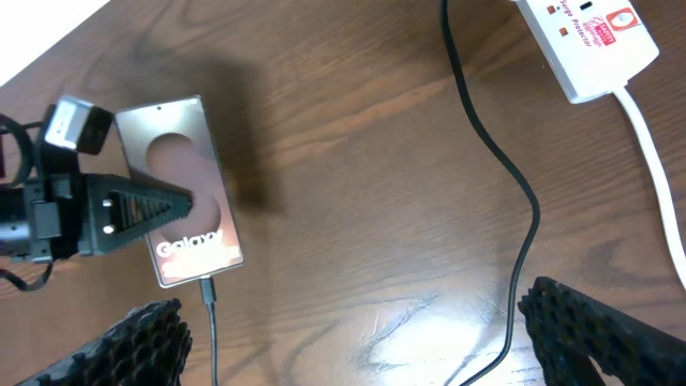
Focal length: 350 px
Input: Per the end effector's camera, does it need to go up or down to point at the socket at pixel (584, 38)? Format: JSON
Output: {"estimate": "up"}
Input: How far must I push the gripper forward so the fingertips line up with the socket at pixel (584, 38), in millimeters? Format: JSON
Output: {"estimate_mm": 238}
Input: In the left-right direction, how far is the socket at pixel (584, 38) from the fingers, in millimeters? Format: JSON Use signs: + is right.
Output: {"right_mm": 199}
